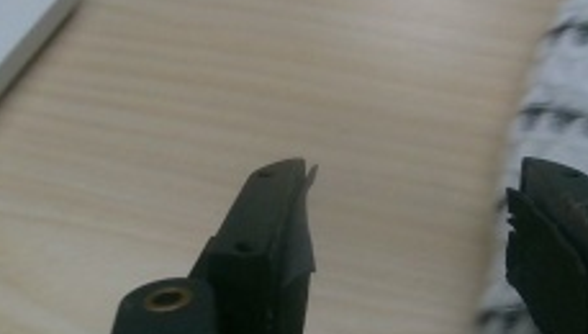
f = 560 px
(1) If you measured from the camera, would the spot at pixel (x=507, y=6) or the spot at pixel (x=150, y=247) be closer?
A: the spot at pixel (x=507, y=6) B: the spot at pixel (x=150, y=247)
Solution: B
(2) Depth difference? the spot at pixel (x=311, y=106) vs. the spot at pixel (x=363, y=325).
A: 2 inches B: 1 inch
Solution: A
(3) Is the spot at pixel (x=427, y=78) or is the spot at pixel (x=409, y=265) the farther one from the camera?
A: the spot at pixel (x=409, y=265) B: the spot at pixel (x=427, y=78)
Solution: B
